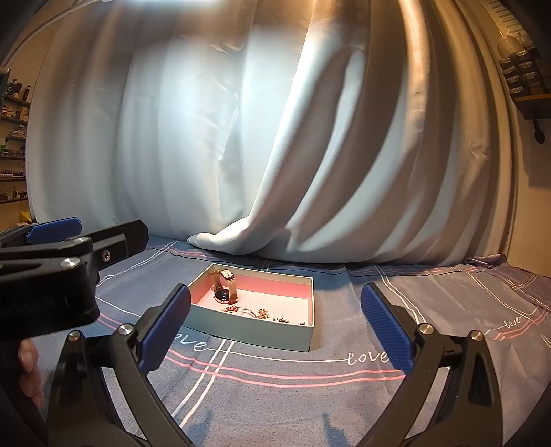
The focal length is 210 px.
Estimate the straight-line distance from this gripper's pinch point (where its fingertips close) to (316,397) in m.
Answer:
0.161

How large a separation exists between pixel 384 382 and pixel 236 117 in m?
0.569

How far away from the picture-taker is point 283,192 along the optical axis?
16.37 inches

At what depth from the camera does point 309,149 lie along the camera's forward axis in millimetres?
385

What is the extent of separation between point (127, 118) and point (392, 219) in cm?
76.3

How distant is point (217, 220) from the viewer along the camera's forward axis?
0.602 meters

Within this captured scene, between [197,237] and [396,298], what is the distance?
20.99 inches

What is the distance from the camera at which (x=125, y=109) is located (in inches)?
16.77

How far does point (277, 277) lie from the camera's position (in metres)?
0.395

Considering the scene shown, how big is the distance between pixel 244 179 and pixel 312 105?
24.4cm

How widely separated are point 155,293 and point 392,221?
0.547m

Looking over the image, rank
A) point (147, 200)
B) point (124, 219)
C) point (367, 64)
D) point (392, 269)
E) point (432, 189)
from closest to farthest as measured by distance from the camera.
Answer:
point (367, 64)
point (432, 189)
point (392, 269)
point (147, 200)
point (124, 219)

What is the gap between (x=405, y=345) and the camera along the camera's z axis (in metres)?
0.062

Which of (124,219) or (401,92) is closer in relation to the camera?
(401,92)

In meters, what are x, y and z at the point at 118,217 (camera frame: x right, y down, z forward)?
(-0.586, -0.019, 0.640)

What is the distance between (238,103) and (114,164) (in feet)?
1.480

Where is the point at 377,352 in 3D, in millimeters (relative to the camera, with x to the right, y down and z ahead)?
(142, 182, 228)

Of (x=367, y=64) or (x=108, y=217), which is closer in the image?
(x=367, y=64)

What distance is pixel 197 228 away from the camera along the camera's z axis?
621 mm

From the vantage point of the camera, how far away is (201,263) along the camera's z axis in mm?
511

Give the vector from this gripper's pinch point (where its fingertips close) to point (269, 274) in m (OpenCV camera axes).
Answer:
(-0.011, 0.062, 0.267)

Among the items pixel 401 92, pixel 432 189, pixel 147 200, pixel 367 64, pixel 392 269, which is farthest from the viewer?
pixel 147 200

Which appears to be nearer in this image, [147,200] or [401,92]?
[401,92]

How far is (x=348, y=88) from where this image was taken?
1.085ft

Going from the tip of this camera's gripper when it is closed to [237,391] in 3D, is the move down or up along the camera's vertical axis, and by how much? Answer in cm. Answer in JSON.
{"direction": "down", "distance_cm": 14.9}

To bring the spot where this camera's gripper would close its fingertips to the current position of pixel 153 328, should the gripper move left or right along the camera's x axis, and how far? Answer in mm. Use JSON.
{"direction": "left", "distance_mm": 51}

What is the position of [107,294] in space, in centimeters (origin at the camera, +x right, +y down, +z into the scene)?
(-31.9, 13.7, 29.3)
